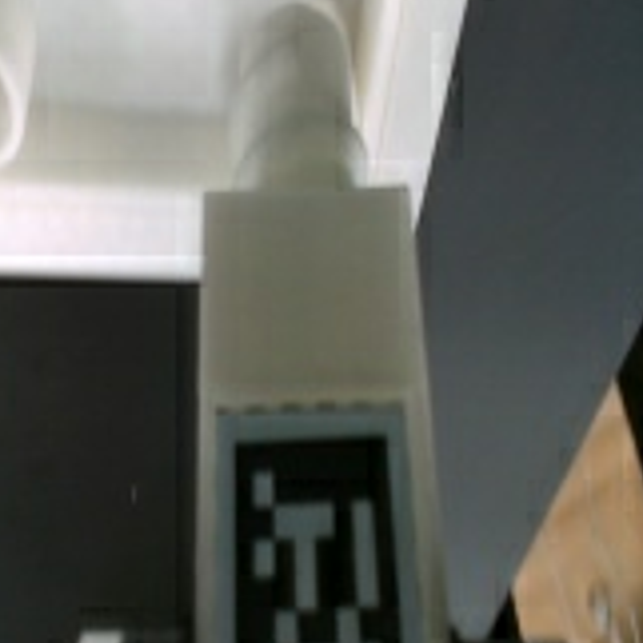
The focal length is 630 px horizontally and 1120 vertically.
Along the camera's viewing axis, the panel located at (x=125, y=185) is 22.7 cm out.
The front-to-back separation from the spot at (x=217, y=129) back to the spot at (x=601, y=293) is 8.5 cm.
From the panel located at (x=125, y=185) to the spot at (x=17, y=429) it is 13.9 cm.
The distance between the camera and the spot at (x=121, y=265) comes out to 23.6 cm.
In the real scene, the spot at (x=217, y=129) and the spot at (x=121, y=265) are separated by 4.7 cm, point to point.
